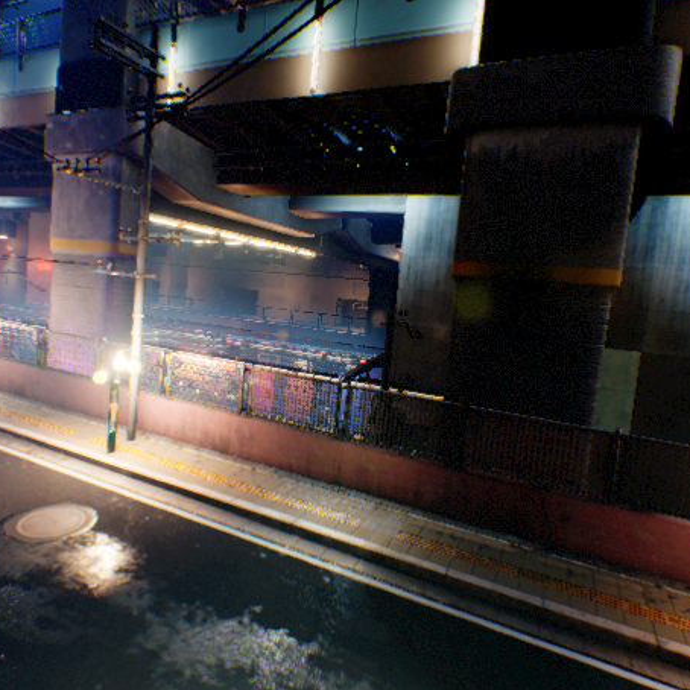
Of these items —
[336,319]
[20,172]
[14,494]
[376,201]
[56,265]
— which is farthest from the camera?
[336,319]

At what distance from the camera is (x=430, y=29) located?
451 inches

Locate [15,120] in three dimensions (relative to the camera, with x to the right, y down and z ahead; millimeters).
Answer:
(-12623, -8599, 17740)

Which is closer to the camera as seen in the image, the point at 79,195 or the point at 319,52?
the point at 319,52

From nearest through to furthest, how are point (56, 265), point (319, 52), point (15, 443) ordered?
1. point (15, 443)
2. point (319, 52)
3. point (56, 265)

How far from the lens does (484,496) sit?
9.39 metres

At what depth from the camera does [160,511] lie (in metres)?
9.11

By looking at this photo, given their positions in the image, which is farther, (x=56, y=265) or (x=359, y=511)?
(x=56, y=265)

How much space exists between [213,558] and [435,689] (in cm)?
378

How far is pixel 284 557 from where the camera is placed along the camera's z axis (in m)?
8.08

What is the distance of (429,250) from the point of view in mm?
20693

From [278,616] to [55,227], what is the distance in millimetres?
15190

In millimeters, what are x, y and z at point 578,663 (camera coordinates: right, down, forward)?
(2934, 4021, 6462)

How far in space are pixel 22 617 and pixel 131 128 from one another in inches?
532

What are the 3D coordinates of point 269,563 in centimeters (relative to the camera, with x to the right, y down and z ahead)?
(-123, 347, 786)

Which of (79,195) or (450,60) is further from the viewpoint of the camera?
(79,195)

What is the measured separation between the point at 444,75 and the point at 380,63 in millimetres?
1712

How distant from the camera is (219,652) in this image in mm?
5885

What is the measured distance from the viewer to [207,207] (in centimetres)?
1871

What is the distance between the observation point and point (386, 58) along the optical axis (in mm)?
11925

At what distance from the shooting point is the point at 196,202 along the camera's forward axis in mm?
17810

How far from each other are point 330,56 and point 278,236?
44.0ft

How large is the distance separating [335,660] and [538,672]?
2.51 m
